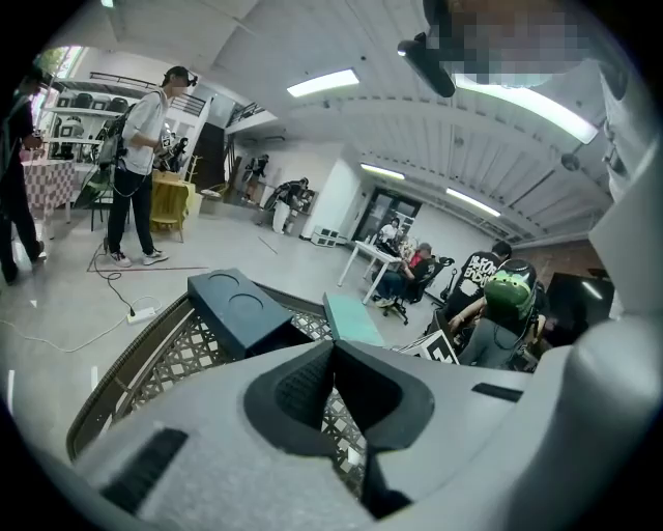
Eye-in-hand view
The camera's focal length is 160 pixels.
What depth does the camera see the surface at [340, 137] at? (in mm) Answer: It's 3384 millimetres away.
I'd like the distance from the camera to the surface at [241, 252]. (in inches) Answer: I'd estimate 83.4 inches.
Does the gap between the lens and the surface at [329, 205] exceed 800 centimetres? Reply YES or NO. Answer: NO.
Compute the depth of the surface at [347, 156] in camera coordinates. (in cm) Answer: It's 372.6 centimetres away.
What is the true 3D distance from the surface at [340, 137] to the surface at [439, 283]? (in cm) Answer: roughly 506.3 centimetres
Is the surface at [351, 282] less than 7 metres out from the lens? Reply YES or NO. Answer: YES.
